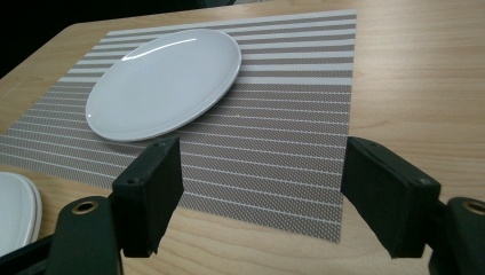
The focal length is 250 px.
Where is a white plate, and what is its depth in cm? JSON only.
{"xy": [159, 88], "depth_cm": 31.5}
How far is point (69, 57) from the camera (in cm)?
45.9
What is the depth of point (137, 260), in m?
0.187
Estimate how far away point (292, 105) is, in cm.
24.5
